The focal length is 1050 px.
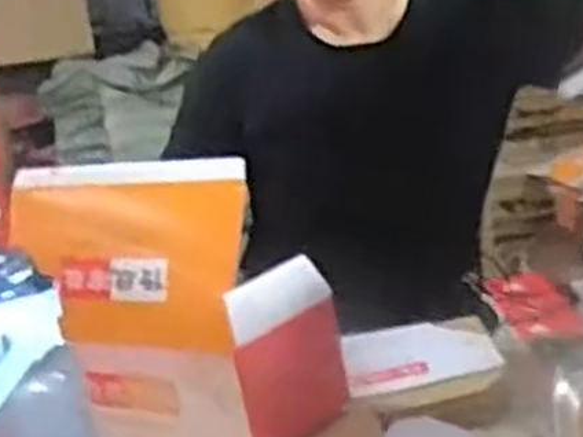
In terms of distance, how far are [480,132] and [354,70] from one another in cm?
19.6

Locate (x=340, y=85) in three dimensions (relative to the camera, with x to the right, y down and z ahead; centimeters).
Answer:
(6.6, -17.6, 140.8)

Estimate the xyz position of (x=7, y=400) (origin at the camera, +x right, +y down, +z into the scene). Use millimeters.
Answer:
(-186, 121, 705)

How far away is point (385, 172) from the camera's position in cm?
144.9

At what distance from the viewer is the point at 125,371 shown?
36.58 inches

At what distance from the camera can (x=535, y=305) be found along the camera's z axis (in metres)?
2.38

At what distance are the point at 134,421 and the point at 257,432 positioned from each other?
11.7 centimetres

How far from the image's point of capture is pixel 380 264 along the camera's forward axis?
147.0 centimetres

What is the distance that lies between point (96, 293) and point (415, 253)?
1.903ft

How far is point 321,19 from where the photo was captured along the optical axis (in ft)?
4.50

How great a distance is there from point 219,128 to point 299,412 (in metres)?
0.52

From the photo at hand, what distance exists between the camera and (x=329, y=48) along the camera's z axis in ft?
4.53

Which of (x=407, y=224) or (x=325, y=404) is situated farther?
(x=407, y=224)

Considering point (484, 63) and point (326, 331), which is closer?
point (326, 331)

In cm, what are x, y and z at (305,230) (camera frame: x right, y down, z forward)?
(2.1, 1.6, 145.0)

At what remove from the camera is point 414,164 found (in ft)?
4.75

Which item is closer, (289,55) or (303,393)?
(303,393)

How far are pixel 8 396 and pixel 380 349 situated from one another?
530 millimetres

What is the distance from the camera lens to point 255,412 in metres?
0.93

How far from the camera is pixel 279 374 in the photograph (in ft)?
3.11

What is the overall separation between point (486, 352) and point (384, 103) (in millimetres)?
415
